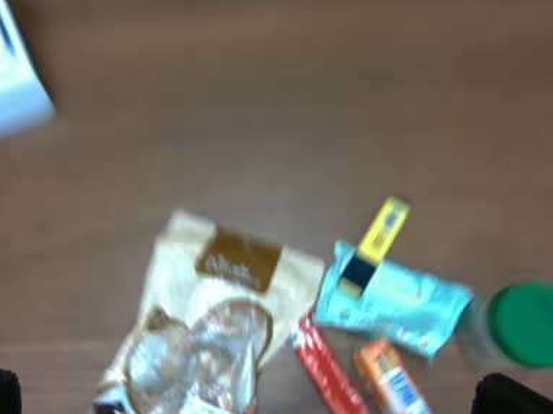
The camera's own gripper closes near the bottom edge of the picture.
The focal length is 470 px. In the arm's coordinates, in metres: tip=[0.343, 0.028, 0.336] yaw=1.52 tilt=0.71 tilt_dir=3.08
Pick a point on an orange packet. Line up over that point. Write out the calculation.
Orange packet: pixel (396, 397)
Going straight down, the gripper lands at: (248, 370)
Gap right in the picture ≈ 0.117 m
Gap up in the picture ≈ -0.019 m
Picture right, in the arm's axes = (cos(yaw), sin(yaw)) = (cos(1.52), sin(1.52)) = (0.051, 0.999)
Picture up, in the arm's axes = (-sin(yaw), cos(yaw)) = (-0.999, 0.051)
Move = gap right * picture right + gap up * picture up = 0.117 * (0.051, 0.999) + (-0.019) * (-0.999, 0.051) = (0.025, 0.116) m
New position = tip + move = (0.343, 0.028) + (0.025, 0.116) = (0.368, 0.144) m
Length of the move = sqrt(0.025^2 + 0.116^2) = 0.119 m
Already lined up (within 0.02 m)? 0.119 >= 0.02, so no
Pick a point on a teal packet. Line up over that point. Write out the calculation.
Teal packet: pixel (407, 310)
Going straight down, the gripper lands at: (248, 370)
Gap right in the picture ≈ 0.141 m
Gap up in the picture ≈ 0.052 m
Picture right, in the arm's axes = (cos(yaw), sin(yaw)) = (cos(1.52), sin(1.52)) = (0.051, 0.999)
Picture up, in the arm's axes = (-sin(yaw), cos(yaw)) = (-0.999, 0.051)
Move = gap right * picture right + gap up * picture up = 0.141 * (0.051, 0.999) + 0.052 * (-0.999, 0.051) = (-0.045, 0.144) m
New position = tip + move = (0.343, 0.028) + (-0.045, 0.144) = (0.298, 0.172) m
Length of the move = sqrt((-0.045)^2 + 0.144^2) = 0.151 m
Already lined up (within 0.02 m)? 0.151 >= 0.02, so no
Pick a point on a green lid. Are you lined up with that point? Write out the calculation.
Green lid: pixel (536, 321)
Going straight down, the gripper lands at: (248, 370)
Gap right in the picture ≈ 0.218 m
Gap up in the picture ≈ 0.037 m
Picture right, in the arm's axes = (cos(yaw), sin(yaw)) = (cos(1.52), sin(1.52)) = (0.051, 0.999)
Picture up, in the arm's axes = (-sin(yaw), cos(yaw)) = (-0.999, 0.051)
Move = gap right * picture right + gap up * picture up = 0.218 * (0.051, 0.999) + 0.037 * (-0.999, 0.051) = (-0.026, 0.220) m
New position = tip + move = (0.343, 0.028) + (-0.026, 0.220) = (0.317, 0.248) m
Length of the move = sqrt((-0.026)^2 + 0.220^2) = 0.222 m
Lined up (within 0.02 m)? 0.222 >= 0.02, so no
